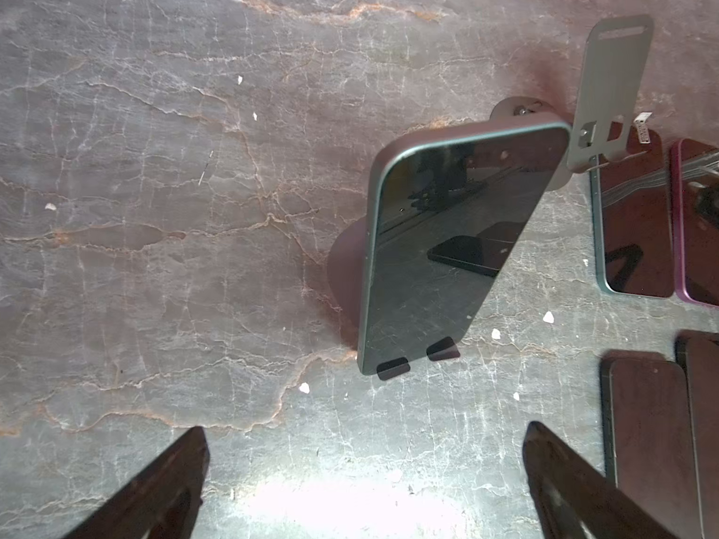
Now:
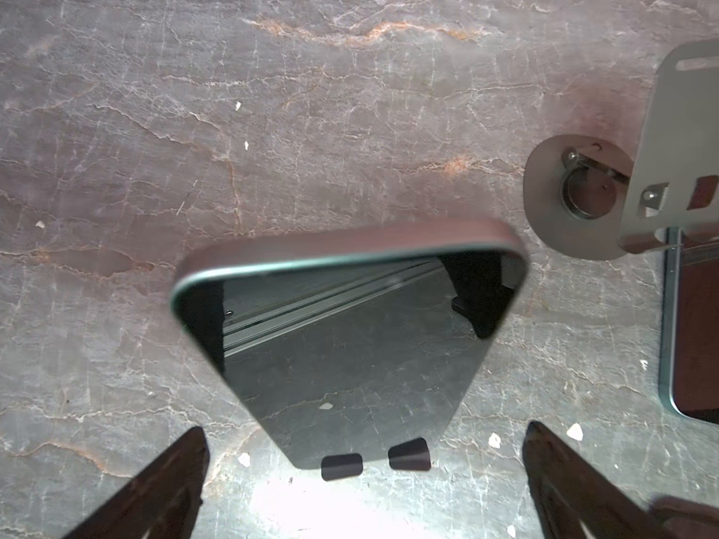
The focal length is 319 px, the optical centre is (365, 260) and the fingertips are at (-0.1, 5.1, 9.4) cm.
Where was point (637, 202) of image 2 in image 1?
[578, 136]
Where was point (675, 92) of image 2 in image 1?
[597, 55]
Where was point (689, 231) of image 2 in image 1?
[609, 156]
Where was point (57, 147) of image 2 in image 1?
[52, 127]
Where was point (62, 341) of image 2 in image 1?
[102, 316]
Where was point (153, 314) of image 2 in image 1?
[194, 278]
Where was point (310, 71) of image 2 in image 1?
[302, 47]
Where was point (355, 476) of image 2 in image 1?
[404, 374]
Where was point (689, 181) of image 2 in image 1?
[607, 120]
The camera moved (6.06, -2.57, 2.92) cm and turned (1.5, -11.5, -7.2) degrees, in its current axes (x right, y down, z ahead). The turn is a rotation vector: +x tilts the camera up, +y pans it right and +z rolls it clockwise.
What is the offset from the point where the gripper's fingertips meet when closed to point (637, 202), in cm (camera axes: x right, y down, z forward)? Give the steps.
Match in image 1: (578, 136)
Lens distortion: small
With the camera's turn undone = (578, 136) rotated by (-1.5, 11.5, 7.2) degrees = (701, 160)
Disparity in x = 701 - 637 = 64 px
Pixels from centre = 701 - 365 = 336 px
Depth = (focal length · move right - pixels from centre · move ahead) / disparity = (319 · 6.06 - 336 · 2.92) / 64 = (1933.14 - 981.12) / 64 = 952.02 / 64 = 14.9 cm
Right of the camera ≈ 12.8 cm
Down from the camera ≈ -2.5 cm
Offset = (right, down, depth) - fingertips = (12.8, -2.5, 14.9) - (-0.1, 5.1, 9.4) = (12.9, -7.6, 5.5) cm
Between the fingers? no
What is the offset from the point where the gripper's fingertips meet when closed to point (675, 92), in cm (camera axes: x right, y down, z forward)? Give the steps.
Match in image 1: (597, 55)
Lens distortion: small
With the camera's turn undone = (597, 55) rotated by (-1.5, 11.5, 7.2) degrees = (738, 67)
Disparity in x = 738 - 675 = 63 px
Pixels from centre = 738 - 365 = 373 px
Depth = (focal length · move right - pixels from centre · move ahead) / disparity = (319 · 6.06 - 373 · 2.92) / 63 = (1933.14 - 1089.16) / 63 = 843.98 / 63 = 13.4 cm
Right of the camera ≈ 13.1 cm
Down from the camera ≈ -6.6 cm
Offset = (right, down, depth) - fingertips = (13.1, -6.6, 13.4) - (-0.1, 5.1, 9.4) = (13.2, -11.7, 4.0) cm
Between the fingers? no
